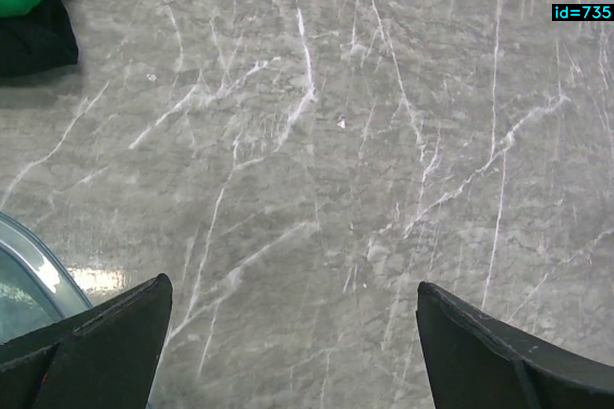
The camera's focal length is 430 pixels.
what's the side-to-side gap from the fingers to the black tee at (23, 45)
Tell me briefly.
About 18.0 centimeters to the left, I think.
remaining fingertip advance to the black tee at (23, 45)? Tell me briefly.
18.4 centimeters from the fingertips.
